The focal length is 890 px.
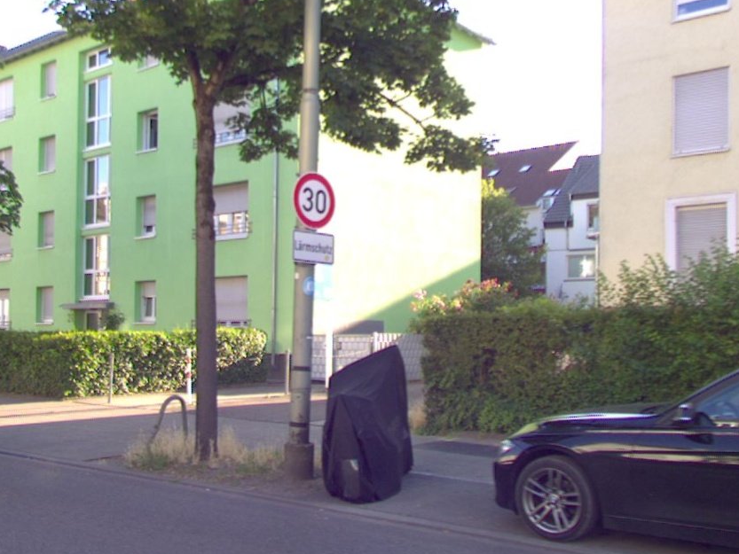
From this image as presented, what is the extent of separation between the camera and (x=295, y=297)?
24.2 meters

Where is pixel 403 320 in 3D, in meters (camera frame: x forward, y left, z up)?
(28.09, -1.02, -1.36)

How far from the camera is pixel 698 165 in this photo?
1799 centimetres

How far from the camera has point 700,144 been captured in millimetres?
18095

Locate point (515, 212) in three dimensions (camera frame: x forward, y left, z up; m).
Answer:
(51.93, -8.35, 3.59)

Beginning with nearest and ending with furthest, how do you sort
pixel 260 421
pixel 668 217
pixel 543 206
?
pixel 260 421 → pixel 668 217 → pixel 543 206

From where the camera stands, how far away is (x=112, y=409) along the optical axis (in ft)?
52.6

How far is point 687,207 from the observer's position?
18.2 meters

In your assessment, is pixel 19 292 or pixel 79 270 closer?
pixel 79 270

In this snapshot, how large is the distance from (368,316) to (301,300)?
701 centimetres

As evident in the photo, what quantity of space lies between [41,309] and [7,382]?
13089 millimetres

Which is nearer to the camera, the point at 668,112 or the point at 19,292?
the point at 668,112

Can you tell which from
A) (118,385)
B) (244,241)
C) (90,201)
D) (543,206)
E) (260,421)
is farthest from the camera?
(543,206)

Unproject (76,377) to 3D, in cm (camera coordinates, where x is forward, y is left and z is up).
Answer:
(1881, 638, -212)

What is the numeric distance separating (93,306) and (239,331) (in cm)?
906

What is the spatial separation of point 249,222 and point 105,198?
7.59 meters

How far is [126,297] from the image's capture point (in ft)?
94.5

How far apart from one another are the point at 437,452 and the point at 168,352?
11464 millimetres

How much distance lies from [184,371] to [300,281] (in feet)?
14.8

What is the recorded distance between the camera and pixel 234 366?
22396mm

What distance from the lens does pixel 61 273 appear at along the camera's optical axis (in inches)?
1229

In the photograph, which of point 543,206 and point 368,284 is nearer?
point 368,284

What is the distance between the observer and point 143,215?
2890cm
